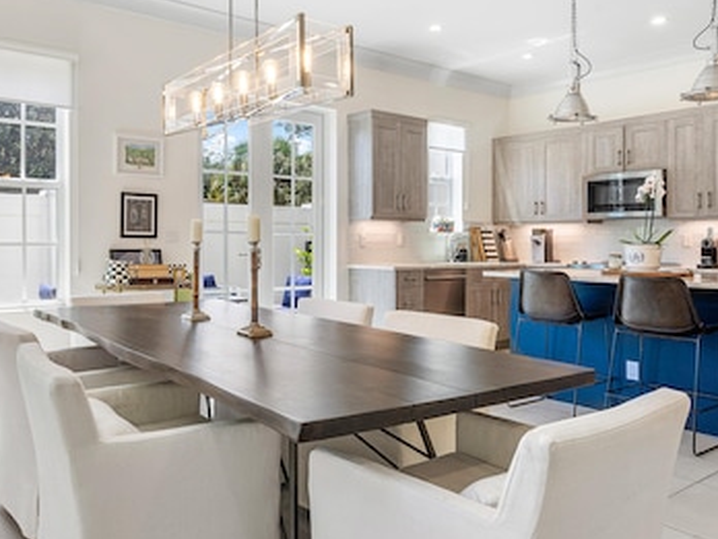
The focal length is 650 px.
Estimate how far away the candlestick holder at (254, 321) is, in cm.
253.7
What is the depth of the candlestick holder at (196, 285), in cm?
298.9
